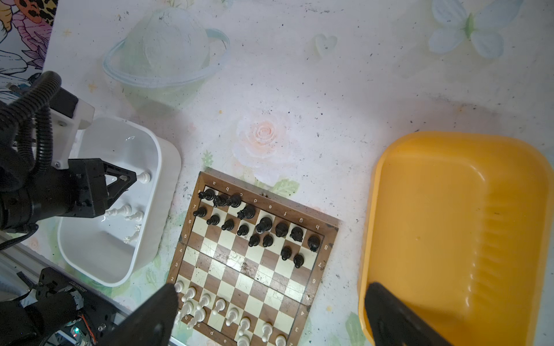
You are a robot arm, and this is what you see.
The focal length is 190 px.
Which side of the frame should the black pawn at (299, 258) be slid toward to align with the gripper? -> left
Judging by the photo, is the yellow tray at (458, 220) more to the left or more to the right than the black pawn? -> right
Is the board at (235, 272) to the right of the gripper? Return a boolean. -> false
